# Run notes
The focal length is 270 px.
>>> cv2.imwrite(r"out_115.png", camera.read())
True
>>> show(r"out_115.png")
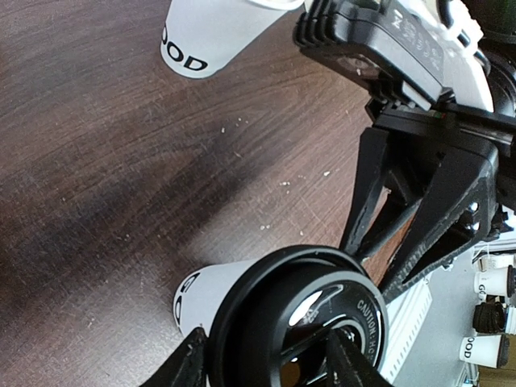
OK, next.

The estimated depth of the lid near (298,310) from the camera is 8.5 cm.
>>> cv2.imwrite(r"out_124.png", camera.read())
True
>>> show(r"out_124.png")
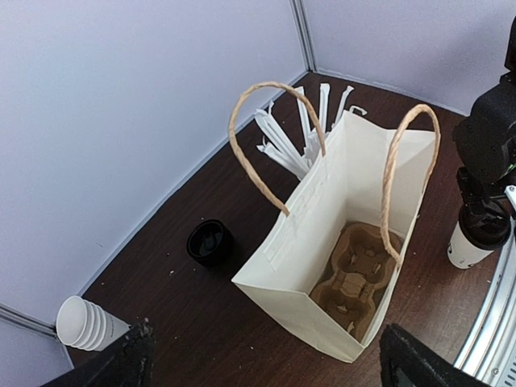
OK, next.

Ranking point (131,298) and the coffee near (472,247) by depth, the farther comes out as point (131,298).
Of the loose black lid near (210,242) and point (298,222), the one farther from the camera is the loose black lid near (210,242).
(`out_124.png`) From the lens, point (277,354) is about 39.1 cm away.
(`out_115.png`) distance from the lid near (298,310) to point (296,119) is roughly 23.1 cm
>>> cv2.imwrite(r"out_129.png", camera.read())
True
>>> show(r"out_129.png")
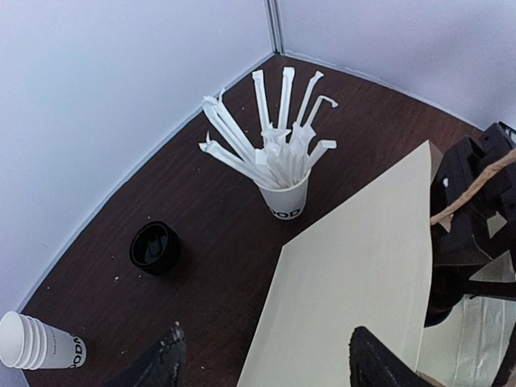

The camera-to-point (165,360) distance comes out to 7.3 cm.
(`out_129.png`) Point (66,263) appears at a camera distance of 48.6 cm.
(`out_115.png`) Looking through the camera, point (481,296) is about 58.4 cm away.
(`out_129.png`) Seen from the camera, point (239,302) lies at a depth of 40.0 cm.
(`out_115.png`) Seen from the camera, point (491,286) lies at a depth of 53.2 cm.
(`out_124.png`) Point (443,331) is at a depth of 33.0 cm.
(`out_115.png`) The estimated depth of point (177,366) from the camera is 6.5 cm.
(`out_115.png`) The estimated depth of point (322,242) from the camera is 27.0 cm.
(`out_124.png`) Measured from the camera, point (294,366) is 37.2 cm away.
